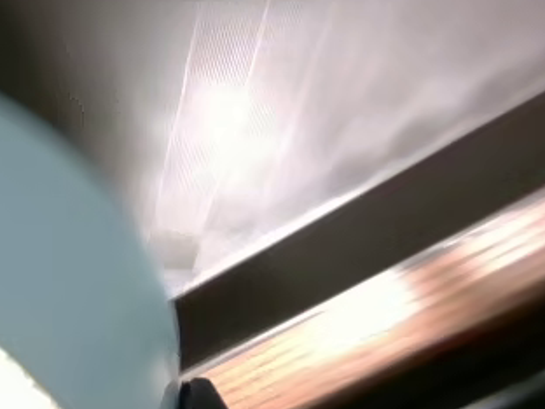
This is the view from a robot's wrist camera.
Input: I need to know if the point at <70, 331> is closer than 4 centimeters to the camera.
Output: no
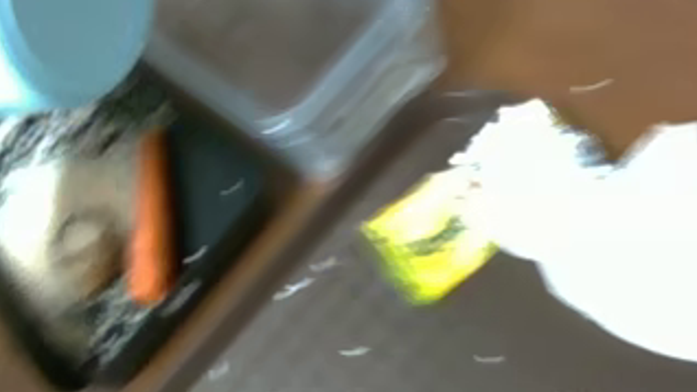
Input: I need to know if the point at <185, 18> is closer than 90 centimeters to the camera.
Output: yes
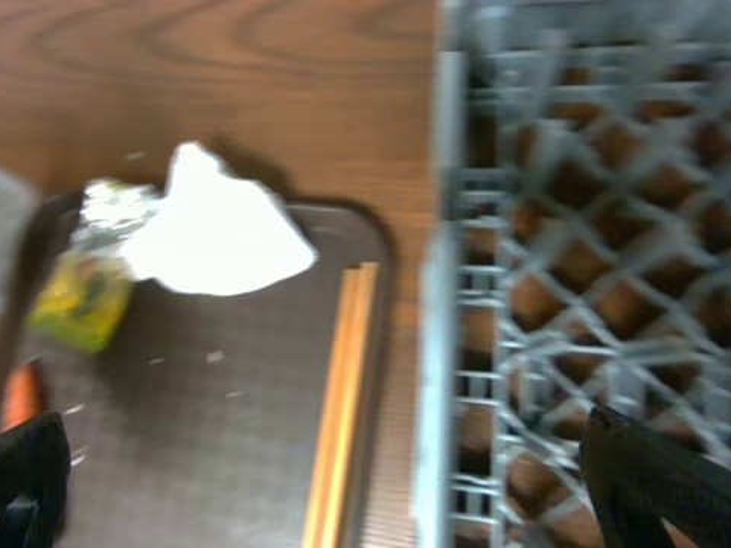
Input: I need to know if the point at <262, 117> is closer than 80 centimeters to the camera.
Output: yes
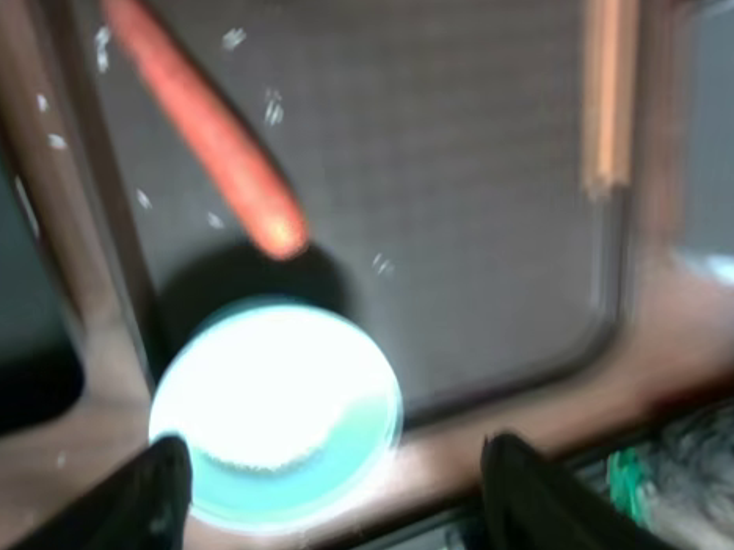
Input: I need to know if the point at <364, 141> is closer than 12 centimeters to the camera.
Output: no
